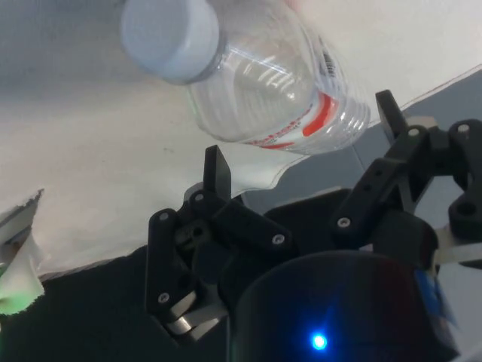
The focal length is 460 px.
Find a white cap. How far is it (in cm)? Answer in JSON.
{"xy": [169, 35], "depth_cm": 15.1}
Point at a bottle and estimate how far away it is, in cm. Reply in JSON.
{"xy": [268, 86], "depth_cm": 18.8}
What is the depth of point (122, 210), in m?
0.550
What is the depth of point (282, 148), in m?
0.268
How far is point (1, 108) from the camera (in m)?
0.229
